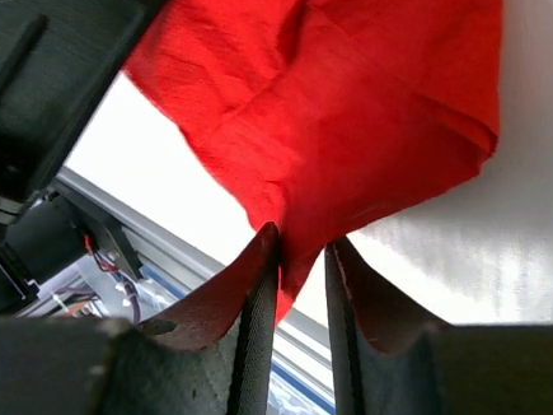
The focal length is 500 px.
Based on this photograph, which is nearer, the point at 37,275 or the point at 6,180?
the point at 6,180

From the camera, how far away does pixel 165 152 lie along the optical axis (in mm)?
238

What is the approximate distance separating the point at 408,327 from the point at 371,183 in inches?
1.91

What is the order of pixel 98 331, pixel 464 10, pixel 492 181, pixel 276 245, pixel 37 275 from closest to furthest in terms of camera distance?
pixel 98 331, pixel 464 10, pixel 492 181, pixel 276 245, pixel 37 275

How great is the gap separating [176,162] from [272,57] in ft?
0.412

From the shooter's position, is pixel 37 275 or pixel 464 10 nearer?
pixel 464 10

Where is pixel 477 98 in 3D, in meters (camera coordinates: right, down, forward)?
(0.037, -0.020, 0.089)

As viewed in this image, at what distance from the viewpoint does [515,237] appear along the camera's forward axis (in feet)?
0.359

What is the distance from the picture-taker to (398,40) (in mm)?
93

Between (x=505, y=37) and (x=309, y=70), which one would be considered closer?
(x=505, y=37)

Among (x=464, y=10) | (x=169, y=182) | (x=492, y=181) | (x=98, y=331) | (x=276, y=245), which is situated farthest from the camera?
(x=169, y=182)

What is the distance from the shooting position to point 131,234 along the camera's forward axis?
393mm

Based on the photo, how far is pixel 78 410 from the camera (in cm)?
3.3

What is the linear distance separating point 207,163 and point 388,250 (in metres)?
0.064

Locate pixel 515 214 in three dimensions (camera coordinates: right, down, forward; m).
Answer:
(0.052, 0.002, 0.105)

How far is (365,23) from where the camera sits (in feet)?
0.318

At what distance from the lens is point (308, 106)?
0.123m

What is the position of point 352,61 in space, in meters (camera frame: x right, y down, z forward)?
(0.017, -0.032, 0.106)

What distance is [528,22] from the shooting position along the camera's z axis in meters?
0.078

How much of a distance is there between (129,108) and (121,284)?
1.119 feet

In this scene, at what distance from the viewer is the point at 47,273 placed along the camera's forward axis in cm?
44.7

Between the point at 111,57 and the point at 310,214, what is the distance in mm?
72
